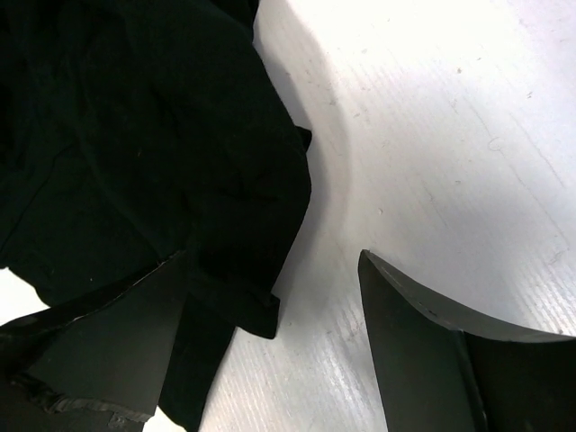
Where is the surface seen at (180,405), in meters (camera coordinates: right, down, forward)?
(-0.060, 0.102, 0.195)

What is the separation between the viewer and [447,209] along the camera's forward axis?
0.14 meters

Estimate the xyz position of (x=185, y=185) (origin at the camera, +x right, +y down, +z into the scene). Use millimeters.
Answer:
(-51, -18, 176)

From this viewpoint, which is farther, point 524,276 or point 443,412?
point 524,276

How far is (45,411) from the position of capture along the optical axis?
6.6 centimetres

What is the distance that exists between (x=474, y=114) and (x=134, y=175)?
165 millimetres

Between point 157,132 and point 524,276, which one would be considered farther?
point 157,132

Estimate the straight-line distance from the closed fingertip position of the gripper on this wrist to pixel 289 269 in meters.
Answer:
0.03

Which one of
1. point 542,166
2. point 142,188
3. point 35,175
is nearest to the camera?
point 542,166

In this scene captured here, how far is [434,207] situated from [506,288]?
4.0 cm

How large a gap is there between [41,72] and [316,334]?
0.781ft

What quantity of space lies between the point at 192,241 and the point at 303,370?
0.08m

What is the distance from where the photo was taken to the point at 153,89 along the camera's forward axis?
0.19 m

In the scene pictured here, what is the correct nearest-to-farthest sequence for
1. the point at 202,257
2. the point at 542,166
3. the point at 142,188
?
the point at 542,166, the point at 202,257, the point at 142,188

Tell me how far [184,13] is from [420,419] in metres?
0.16

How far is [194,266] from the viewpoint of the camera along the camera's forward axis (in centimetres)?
16.4

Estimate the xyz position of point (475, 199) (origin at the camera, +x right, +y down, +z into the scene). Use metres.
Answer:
(0.074, -0.009, 0.138)

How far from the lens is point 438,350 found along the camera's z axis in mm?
73

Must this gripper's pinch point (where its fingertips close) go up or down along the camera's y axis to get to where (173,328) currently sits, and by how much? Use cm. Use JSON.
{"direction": "down", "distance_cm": 2.3}

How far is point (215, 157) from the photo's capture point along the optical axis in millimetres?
169

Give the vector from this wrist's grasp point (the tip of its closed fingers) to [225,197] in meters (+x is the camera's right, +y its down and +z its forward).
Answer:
(-0.022, -0.027, 0.011)

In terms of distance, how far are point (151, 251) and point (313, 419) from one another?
128mm

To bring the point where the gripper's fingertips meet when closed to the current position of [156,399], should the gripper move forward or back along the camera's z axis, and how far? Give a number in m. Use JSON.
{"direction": "back", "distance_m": 0.035}

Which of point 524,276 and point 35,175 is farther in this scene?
point 35,175

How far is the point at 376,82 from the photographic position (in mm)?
159

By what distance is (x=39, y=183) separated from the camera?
0.861 feet

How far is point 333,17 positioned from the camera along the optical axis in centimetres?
17.0
